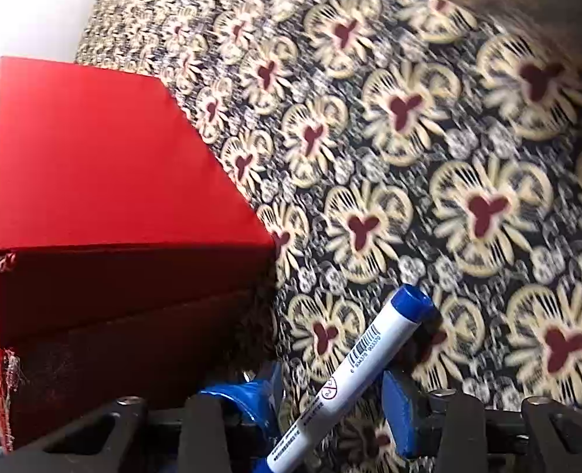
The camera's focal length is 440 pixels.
pixel [138, 186] compared to pixel [259, 449], nearer: Pixel [259, 449]
pixel [541, 274] depth from viewpoint: 108 mm
pixel [16, 214] z-depth: 127 mm
measured depth of pixel [40, 327]: 135 mm
pixel [390, 195] camera distance: 150 mm
camera-to-pixel [412, 15] distance: 143 mm
Distance (pixel [259, 449], pixel [16, 214]): 108 mm
